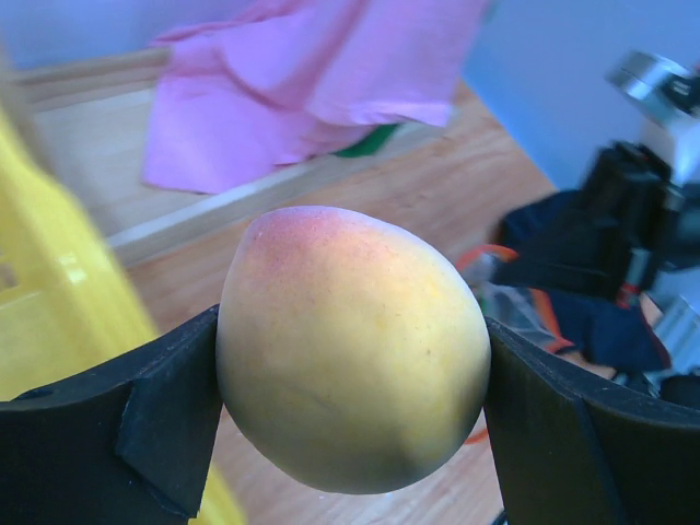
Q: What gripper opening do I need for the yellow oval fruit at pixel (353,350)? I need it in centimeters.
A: Close to 7.2 centimeters.
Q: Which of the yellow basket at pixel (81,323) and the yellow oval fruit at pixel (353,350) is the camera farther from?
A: Farther: the yellow basket
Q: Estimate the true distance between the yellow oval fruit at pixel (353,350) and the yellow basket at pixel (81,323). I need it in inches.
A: Approximately 7.2 inches.
